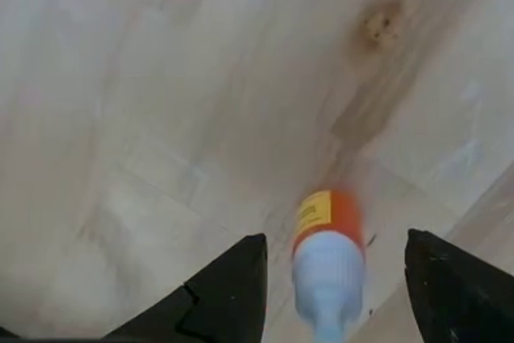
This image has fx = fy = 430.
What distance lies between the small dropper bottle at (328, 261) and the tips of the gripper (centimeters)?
Around 1.0 centimeters.
